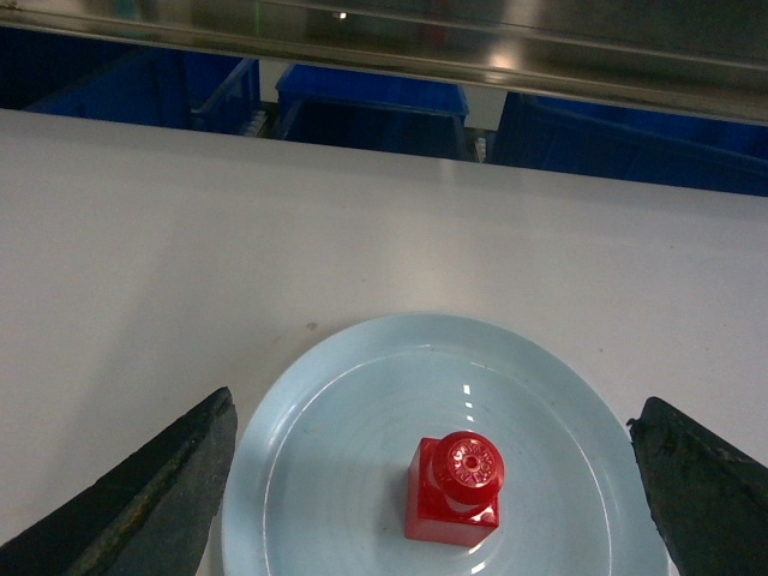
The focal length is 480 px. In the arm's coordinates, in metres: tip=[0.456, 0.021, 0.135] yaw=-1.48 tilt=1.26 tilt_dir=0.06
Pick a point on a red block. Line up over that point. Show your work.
Red block: at (460, 492)
Going straight down, the gripper lands at: (381, 556)
Gap right in the image ~ 0.023 m
Gap up in the image ~ 0.009 m
Image right, in the arm's axes = (cos(yaw), sin(yaw)) = (cos(-1.48), sin(-1.48)) = (0.091, -0.996)
Image up, in the arm's axes = (-sin(yaw), cos(yaw)) = (0.996, 0.091)
Move = gap right * image right + gap up * image up = 0.023 * (0.091, -0.996) + 0.009 * (0.996, 0.091) = (0.011, -0.022) m
Target = tip + move = (0.456, 0.021) + (0.011, -0.022) = (0.467, -0.001) m
Length of the move = sqrt(0.011**2 + (-0.022)**2) = 0.025 m
Lined up to begin with (within 0.02 m)? 0.025 >= 0.02, so no
